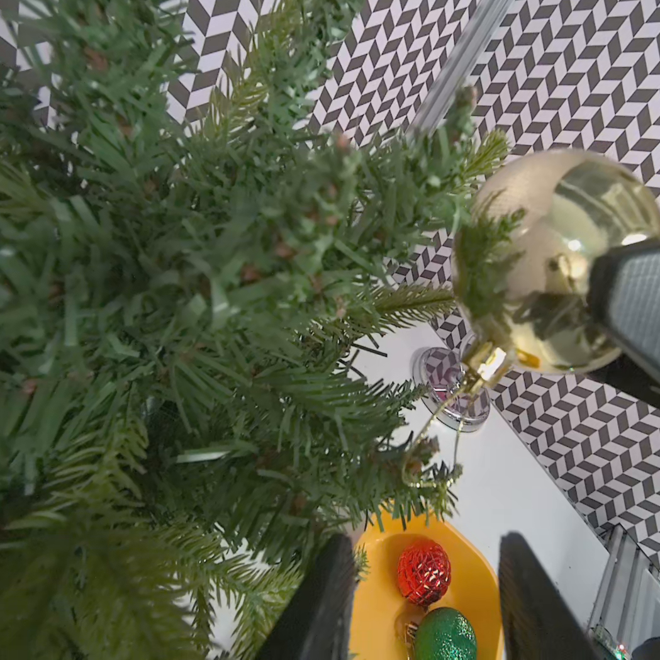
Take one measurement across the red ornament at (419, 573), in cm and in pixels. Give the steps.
Physical span ≈ 5.4 cm
Edges: (397, 573), (450, 573)
Apparent span = 450 - 397 = 53 px
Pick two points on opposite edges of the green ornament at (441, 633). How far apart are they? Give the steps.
Physical span ≈ 5.3 cm
Edges: (416, 633), (474, 633)
Apparent span = 474 - 416 = 58 px
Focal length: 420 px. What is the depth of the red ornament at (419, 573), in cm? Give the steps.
Depth = focal length * physical span / apparent span = 420 * 5.4 / 53 = 42.8 cm
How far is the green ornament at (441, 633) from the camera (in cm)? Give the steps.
Depth = focal length * physical span / apparent span = 420 * 5.3 / 58 = 38.4 cm
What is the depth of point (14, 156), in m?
0.108
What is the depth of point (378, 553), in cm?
45.2
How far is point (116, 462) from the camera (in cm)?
11.0
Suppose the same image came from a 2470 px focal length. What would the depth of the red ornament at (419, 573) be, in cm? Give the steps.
Depth = focal length * physical span / apparent span = 2470 * 5.4 / 53 = 251.7 cm
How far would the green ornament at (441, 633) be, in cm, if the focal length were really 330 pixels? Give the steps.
Depth = focal length * physical span / apparent span = 330 * 5.3 / 58 = 30.2 cm
